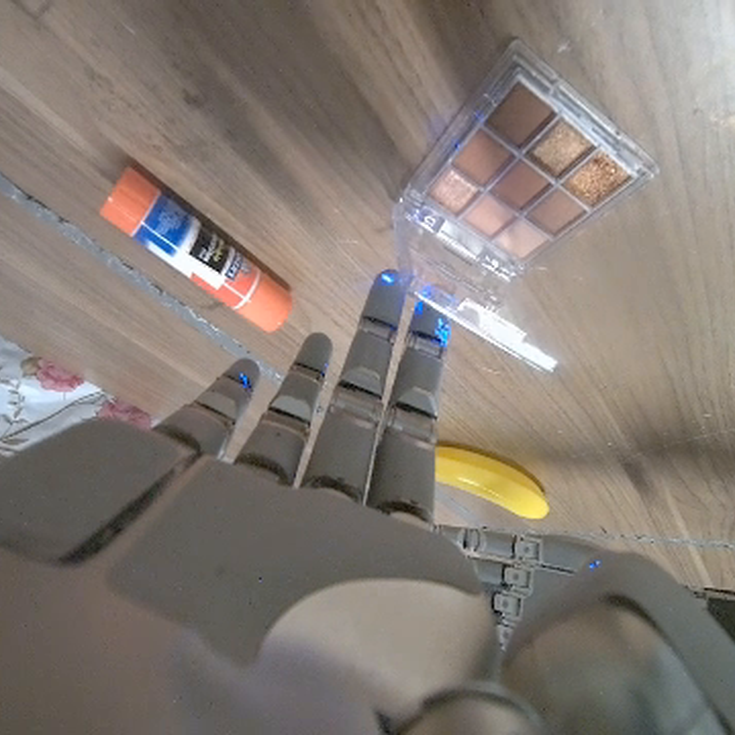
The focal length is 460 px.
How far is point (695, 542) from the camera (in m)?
0.498
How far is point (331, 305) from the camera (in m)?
0.288
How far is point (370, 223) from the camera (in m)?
0.224
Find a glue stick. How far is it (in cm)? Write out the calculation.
Location: (141, 207)
Edges: (183, 275), (214, 232)
Size in the image = sqrt((214 - 183)^2 + (275 - 232)^2) = 53 px
True size: about 2.7 cm
Depth = focal length * true size / size in the image = 460 * 2.7 / 53 = 23.4 cm
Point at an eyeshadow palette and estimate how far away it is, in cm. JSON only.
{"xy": [531, 164], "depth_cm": 17.6}
